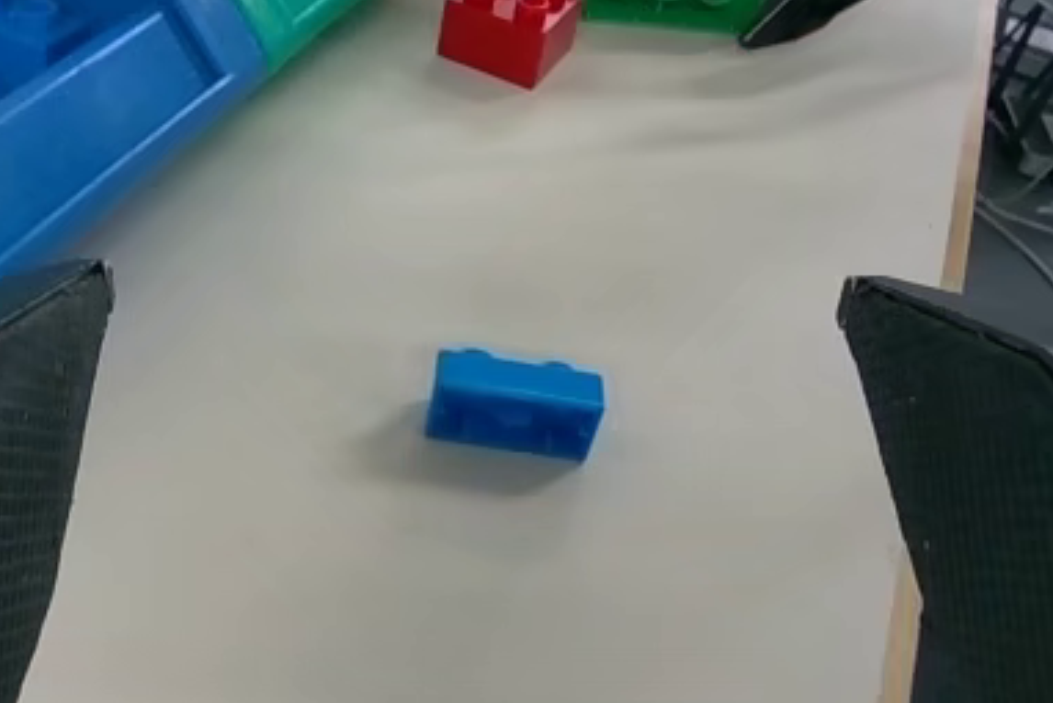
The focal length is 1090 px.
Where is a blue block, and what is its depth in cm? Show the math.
Pixel: (516, 403)
Edge pixels: (433, 390), (601, 418)
Span in the image = √((601 − 433)² + (418 − 390)²) = 170 px
Physical span ≈ 3.2 cm
Distance = focal length × physical span ÷ span in the image = 1090 × 3.2 ÷ 170 = 20.5 cm
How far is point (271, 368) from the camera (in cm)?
23.2
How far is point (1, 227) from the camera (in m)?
0.194
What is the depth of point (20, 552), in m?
0.078
